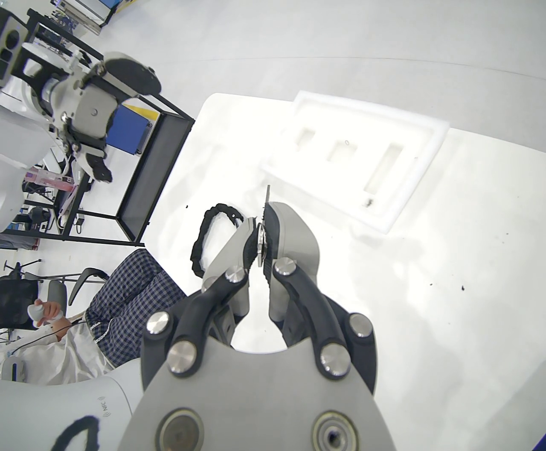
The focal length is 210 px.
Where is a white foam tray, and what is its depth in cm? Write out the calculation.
Position in the image: (361, 157)
Edges: (325, 203), (377, 104)
Span in pixels = sqrt((377 - 325)^2 + (203 - 104)^2) = 112 px
Physical span: about 21.1 cm
Distance from the camera = focal length * physical span / span in pixels = 210 * 21.1 / 112 = 39.6 cm
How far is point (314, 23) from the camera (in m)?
1.248
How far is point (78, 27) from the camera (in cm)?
335.1
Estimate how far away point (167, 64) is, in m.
2.117
